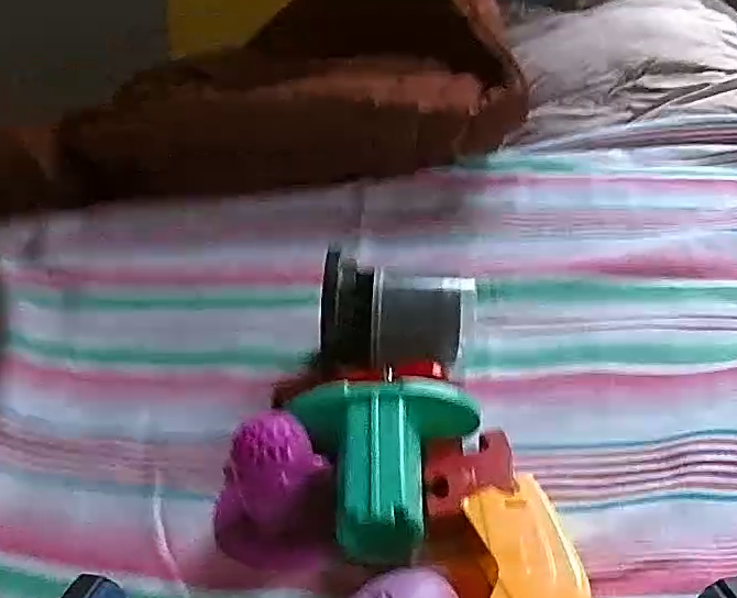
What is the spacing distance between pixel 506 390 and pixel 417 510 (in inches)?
3.42

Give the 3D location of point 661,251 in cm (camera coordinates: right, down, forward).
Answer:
(15.8, -2.9, 34.3)

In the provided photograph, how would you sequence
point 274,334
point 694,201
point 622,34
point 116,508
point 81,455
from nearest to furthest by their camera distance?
point 116,508, point 81,455, point 274,334, point 694,201, point 622,34

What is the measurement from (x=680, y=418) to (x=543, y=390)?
0.060 meters

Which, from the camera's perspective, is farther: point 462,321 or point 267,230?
point 267,230

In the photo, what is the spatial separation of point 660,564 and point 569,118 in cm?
41.9

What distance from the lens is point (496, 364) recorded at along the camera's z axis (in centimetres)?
29.5

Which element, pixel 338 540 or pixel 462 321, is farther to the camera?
pixel 462 321

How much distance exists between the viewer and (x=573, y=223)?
37.4cm

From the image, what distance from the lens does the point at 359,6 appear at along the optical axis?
559mm

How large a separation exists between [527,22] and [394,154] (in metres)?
0.436

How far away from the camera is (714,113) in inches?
18.31

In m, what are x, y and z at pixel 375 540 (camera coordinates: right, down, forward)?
(0.002, 0.079, 0.214)

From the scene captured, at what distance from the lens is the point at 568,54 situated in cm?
59.3

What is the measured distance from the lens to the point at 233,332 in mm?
336

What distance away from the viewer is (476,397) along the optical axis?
282mm

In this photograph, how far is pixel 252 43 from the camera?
2.259ft

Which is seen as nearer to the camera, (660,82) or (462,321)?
(462,321)

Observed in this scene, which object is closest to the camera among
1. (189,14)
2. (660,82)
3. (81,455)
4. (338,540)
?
(338,540)

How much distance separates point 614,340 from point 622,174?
166 mm

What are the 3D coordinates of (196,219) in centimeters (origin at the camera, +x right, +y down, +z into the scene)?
(-11.4, -5.4, 44.0)

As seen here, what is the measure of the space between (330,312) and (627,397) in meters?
0.129

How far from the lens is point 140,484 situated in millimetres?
263
